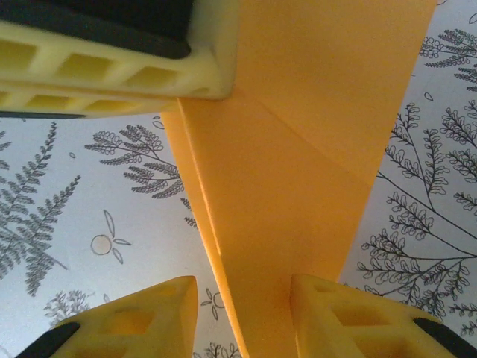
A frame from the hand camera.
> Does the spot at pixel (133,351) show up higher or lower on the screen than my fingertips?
lower
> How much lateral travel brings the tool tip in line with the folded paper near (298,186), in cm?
1.9 centimeters right
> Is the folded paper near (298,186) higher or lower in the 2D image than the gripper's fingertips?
higher
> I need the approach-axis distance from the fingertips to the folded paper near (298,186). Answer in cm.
about 2.1 centimeters
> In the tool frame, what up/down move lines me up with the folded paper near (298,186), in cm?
2.6 centimeters up
